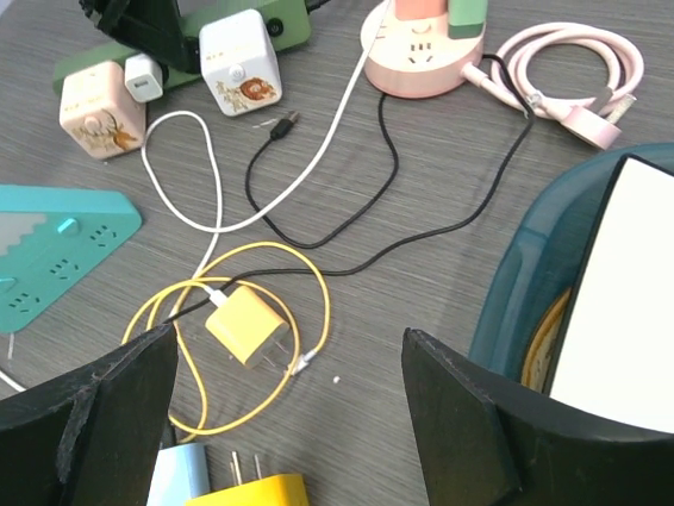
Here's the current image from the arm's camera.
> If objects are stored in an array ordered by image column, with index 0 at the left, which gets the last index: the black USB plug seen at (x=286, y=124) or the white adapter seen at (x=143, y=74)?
The black USB plug
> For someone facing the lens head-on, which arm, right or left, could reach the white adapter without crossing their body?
Right
